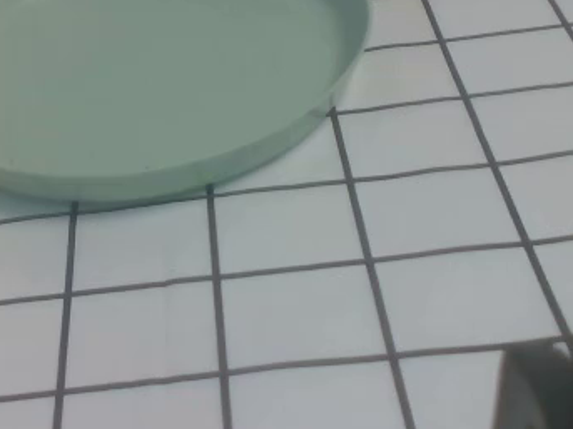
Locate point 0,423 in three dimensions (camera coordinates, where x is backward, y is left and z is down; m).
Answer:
(-0.268, 0.078, 0.057)

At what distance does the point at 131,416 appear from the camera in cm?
26.8

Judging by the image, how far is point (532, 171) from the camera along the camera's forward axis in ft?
1.084

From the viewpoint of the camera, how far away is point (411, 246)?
309mm

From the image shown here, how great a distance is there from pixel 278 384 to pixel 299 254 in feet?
0.164

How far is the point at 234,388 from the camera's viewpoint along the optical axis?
0.273 metres

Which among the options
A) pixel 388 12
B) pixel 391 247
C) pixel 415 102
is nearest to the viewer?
pixel 391 247

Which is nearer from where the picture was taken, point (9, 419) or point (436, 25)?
point (9, 419)

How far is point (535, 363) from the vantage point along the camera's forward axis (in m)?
0.112

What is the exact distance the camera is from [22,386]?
0.277 meters

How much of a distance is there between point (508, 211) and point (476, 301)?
40 mm

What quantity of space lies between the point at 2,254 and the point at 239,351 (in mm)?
90

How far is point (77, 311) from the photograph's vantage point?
297mm

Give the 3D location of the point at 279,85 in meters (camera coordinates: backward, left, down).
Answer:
(-0.368, 0.002, -0.047)

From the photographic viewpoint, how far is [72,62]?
391 mm

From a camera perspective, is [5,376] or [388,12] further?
[388,12]

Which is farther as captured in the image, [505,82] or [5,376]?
[505,82]

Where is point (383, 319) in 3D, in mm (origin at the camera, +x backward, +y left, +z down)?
(-288, -27, 30)

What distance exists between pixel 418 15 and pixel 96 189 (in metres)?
0.155

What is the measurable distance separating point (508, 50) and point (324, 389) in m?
0.168

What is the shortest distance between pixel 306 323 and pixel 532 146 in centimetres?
10.4

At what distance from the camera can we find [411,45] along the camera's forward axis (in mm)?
387

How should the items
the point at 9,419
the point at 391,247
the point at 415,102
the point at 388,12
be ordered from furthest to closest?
the point at 388,12
the point at 415,102
the point at 391,247
the point at 9,419
